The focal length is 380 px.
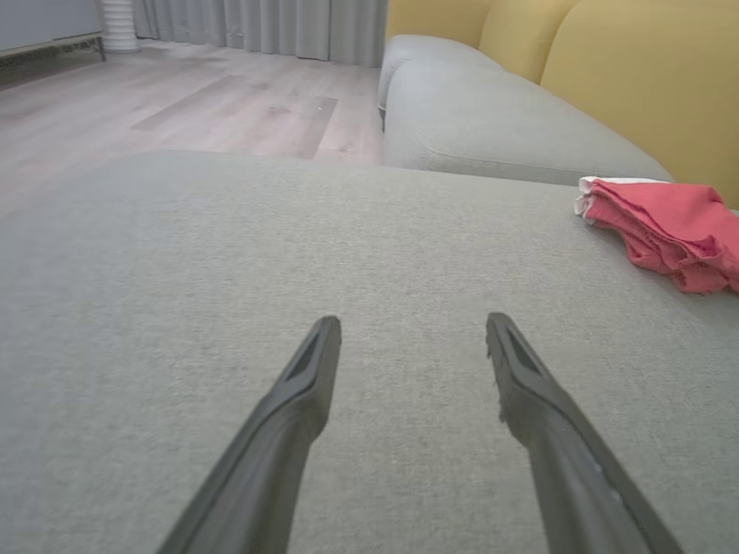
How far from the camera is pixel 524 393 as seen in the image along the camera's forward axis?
7.4 cm

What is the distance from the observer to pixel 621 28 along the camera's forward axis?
3.286 feet

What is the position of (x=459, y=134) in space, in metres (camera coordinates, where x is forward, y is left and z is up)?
(0.697, -0.167, 0.266)

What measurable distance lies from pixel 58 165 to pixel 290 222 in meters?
1.34

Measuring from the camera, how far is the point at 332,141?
1.69m

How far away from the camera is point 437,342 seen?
22.3cm

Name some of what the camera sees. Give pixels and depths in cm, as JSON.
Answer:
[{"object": "garment", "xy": [693, 234], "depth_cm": 27.5}]

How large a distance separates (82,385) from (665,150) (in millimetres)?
1052

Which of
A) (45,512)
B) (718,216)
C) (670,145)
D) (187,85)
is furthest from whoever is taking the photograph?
(187,85)

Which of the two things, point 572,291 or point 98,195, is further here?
point 98,195

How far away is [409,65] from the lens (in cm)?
139.1

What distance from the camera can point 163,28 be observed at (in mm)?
3420

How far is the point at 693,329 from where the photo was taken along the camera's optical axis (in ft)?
0.79

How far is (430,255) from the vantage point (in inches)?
11.49

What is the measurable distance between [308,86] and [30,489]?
271.3 cm

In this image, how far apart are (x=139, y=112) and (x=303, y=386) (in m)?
2.07

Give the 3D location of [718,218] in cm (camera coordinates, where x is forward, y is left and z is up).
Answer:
(30.2, -31.4, 5.4)
